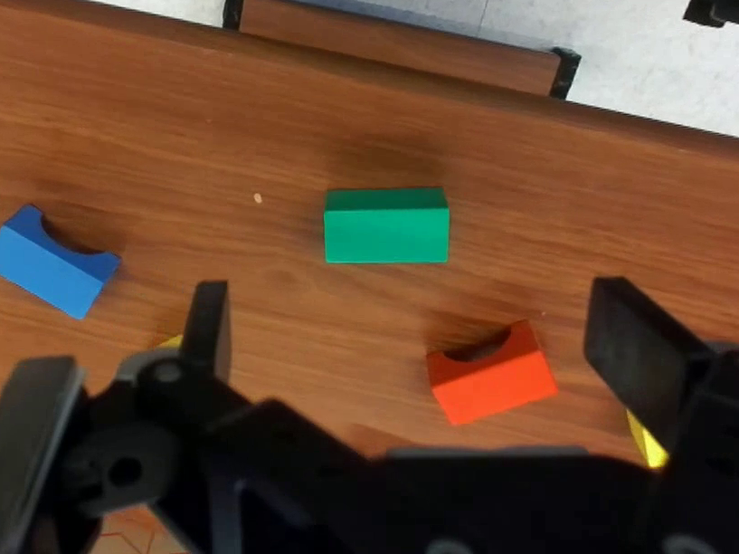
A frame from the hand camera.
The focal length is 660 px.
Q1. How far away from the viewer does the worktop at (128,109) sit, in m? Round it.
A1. 0.35

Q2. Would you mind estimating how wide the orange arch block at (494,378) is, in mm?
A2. 41

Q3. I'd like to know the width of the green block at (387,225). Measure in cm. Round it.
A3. 4

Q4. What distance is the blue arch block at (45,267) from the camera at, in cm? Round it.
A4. 35

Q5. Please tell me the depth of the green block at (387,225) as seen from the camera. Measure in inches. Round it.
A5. 13

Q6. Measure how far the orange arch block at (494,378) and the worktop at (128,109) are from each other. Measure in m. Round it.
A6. 0.24

